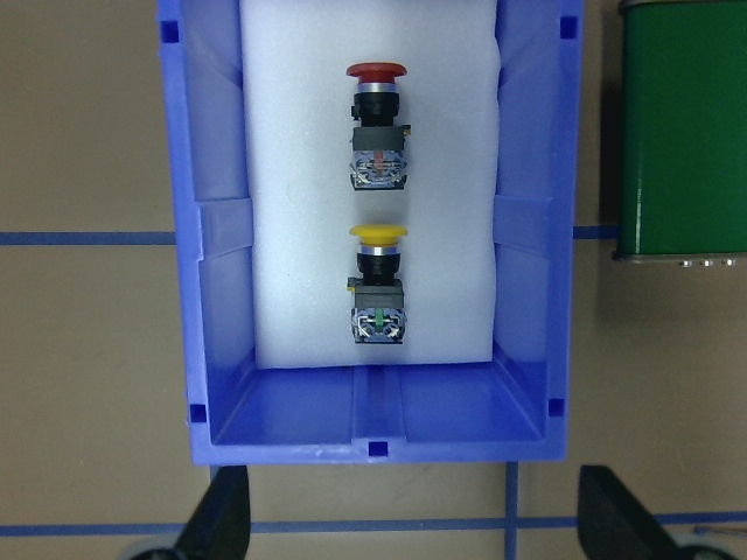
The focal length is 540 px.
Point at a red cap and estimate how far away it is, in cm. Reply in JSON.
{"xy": [369, 72], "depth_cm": 33.0}
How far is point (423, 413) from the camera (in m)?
0.327
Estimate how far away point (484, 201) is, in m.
0.377
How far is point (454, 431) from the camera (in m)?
0.305
